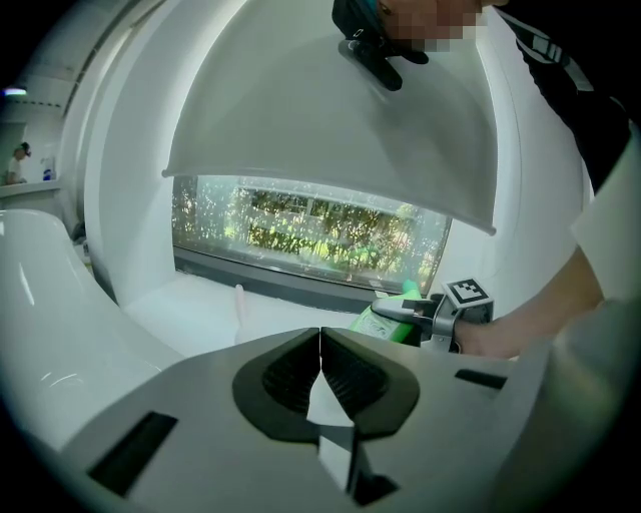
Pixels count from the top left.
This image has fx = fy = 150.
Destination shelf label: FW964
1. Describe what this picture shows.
A wide-angle view past a gripper shows a person in a white room reaching toward a white ledge with a hand-held device near a green item, below a window with a partly lowered blind.
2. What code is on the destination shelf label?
The destination shelf label's code is FW964.
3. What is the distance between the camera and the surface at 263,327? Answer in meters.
0.348 m
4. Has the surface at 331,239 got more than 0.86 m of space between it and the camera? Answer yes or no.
No
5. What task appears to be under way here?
Handling a green item by the window
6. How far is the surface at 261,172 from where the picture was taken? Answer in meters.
0.278 m
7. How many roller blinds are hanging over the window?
There is one roller blind over the window.
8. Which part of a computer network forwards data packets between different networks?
A router
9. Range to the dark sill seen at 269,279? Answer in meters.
0.464 m
